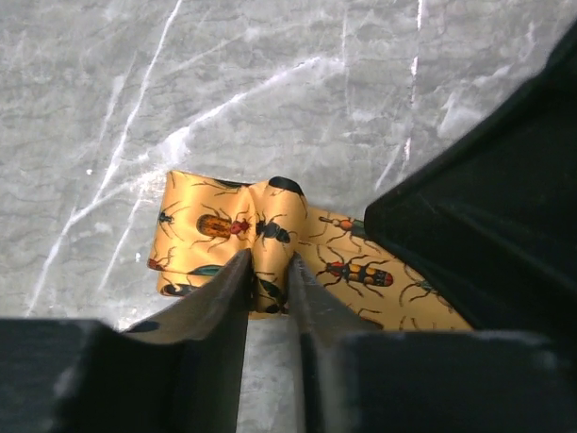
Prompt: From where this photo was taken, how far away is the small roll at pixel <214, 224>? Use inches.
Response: roughly 5.9 inches

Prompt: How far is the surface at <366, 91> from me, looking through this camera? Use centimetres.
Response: roughly 18.0 centimetres

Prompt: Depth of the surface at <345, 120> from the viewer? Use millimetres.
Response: roughly 179 millimetres

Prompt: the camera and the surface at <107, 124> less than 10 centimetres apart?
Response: no

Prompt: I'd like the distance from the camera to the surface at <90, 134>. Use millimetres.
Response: roughly 185 millimetres

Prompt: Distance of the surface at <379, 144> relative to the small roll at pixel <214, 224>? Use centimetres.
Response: roughly 8.7 centimetres

